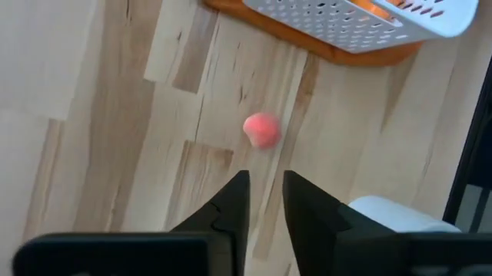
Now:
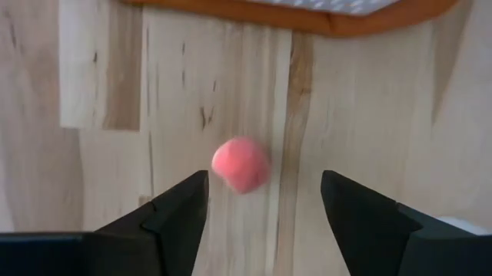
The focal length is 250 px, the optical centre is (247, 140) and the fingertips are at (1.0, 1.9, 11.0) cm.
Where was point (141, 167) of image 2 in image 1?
[191, 119]
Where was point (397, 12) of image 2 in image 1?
[372, 57]
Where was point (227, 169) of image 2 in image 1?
[254, 130]
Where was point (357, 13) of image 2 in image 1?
[350, 51]
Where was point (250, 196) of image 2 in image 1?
[260, 154]
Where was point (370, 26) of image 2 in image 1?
[355, 61]
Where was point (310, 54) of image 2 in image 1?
[316, 70]
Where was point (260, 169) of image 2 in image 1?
[274, 135]
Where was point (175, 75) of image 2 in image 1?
[229, 62]
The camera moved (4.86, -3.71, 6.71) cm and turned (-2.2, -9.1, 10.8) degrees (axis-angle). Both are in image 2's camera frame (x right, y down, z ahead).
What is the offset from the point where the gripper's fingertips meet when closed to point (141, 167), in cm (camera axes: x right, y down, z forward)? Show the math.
In image 1: (191, 119)
Lens distortion: small
Without the rotation = (191, 119) rotated by (2.2, 9.1, -10.8) degrees = (228, 117)
Shift in x = 228 - 141 = 87 px
Pixels from centre = 228 - 247 = -19 px
Depth = (focal length · move right - pixels from centre · move ahead) / shift = (250 · 4.86 - (-19) · 6.71) / 87 = (1215 - (-127.49)) / 87 = 1342.49 / 87 = 15.4 cm
Right of the camera = (x - centre x) · depth / focal length = (141 - 247) · 15.4 / 250 = -6.5 cm
Down from the camera = (y - centre y) · depth / focal length = (167 - 140) · 15.4 / 250 = 1.7 cm
Offset = (right, down, depth) - fingertips = (-6.5, 1.7, 15.4) - (1.0, 1.9, 11.0) = (-7.5, -0.2, 4.4) cm
Between the fingers? no
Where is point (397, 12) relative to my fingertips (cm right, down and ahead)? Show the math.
In image 1: (372, 57)
Lens distortion: small
Without the rotation = (372, 57) rotated by (2.2, 9.1, -10.8) degrees = (407, 9)
Shift in x = 407 - 397 = 10 px
Pixels from centre = 407 - 247 = 160 px
Depth = (focal length · move right - pixels from centre · move ahead) / shift = (250 · 4.86 - 160 · 6.71) / 10 = (1215 - 1073.6) / 10 = 141.4 / 10 = 14.1 cm
Right of the camera ≈ 8.6 cm
Down from the camera ≈ -7.3 cm
Offset = (right, down, depth) - fingertips = (8.6, -7.3, 14.1) - (1.0, 1.9, 11.0) = (7.6, -9.2, 3.1) cm
Between the fingers? no
